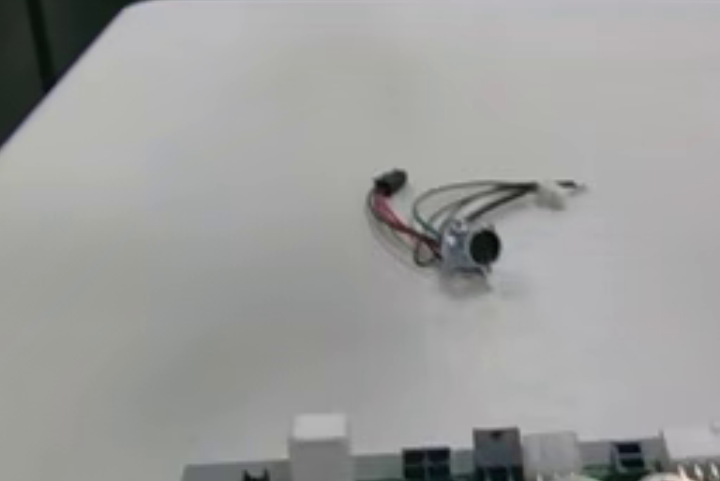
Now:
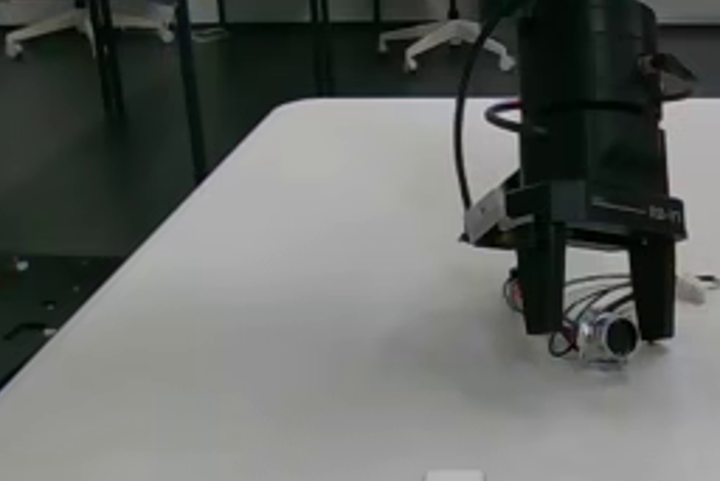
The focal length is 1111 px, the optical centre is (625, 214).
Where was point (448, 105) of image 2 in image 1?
[310, 3]
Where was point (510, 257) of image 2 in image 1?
[374, 167]
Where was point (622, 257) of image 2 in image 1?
[486, 165]
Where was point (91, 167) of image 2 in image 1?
out of view
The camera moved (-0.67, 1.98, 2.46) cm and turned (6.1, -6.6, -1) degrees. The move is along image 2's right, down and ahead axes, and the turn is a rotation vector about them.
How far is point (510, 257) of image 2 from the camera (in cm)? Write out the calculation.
Match in image 1: (374, 167)
Lens distortion: small
With the camera's turn undone = (374, 167) rotated by (-6.1, 6.6, 1) degrees = (505, 282)
Shift in y = 282 - 257 = 25 px
Pixels from centre = 282 - 214 = 68 px
Depth = (focal length * move down - pixels from centre * move ahead) / shift = (1111 * 1.98 - 68 * 2.46) / 25 = (2199.78 - 167.28) / 25 = 2032.5 / 25 = 81.3 cm
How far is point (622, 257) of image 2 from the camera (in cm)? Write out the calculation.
Match in image 1: (486, 165)
Lens distortion: small
With the camera's turn undone = (486, 165) rotated by (-6.1, 6.6, 1) degrees = (615, 282)
Shift in y = 282 - 257 = 25 px
Pixels from centre = 282 - 214 = 68 px
Depth = (focal length * move down - pixels from centre * move ahead) / shift = (1111 * 1.98 - 68 * 2.46) / 25 = (2199.78 - 167.28) / 25 = 2032.5 / 25 = 81.3 cm
